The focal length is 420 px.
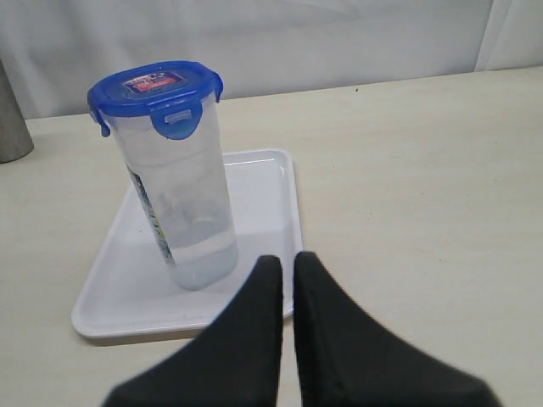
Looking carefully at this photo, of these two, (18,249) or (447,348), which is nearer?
(447,348)

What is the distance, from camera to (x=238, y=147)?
0.588 meters

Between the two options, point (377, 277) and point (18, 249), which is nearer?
point (377, 277)

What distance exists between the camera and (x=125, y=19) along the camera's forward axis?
66.7 centimetres

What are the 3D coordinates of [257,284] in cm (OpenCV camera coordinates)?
(-0.3, 2.2, 9.5)

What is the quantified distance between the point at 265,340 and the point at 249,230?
14.33 inches

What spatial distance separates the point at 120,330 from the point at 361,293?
0.199 metres

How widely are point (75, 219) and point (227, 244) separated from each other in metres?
0.219

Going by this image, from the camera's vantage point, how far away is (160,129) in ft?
0.871

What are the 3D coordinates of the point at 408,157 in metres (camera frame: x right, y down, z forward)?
(0.171, -0.036, 0.520)

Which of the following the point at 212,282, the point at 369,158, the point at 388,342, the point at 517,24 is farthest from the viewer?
the point at 517,24

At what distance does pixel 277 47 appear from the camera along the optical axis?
0.692 metres

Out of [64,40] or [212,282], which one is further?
[64,40]

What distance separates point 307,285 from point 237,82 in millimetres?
671

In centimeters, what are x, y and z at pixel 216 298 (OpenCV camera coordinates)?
(-4.7, 9.8, 36.4)

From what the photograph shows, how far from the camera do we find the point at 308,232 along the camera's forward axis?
1.385 ft

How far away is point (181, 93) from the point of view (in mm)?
263

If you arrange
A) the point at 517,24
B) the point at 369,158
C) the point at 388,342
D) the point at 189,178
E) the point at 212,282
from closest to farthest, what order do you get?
the point at 388,342 → the point at 189,178 → the point at 212,282 → the point at 369,158 → the point at 517,24

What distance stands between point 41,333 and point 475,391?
0.385m

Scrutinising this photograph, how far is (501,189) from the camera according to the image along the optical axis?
44.7cm

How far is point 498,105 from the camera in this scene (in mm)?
608

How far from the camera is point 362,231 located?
41.6 cm

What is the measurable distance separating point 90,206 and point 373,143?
366 millimetres
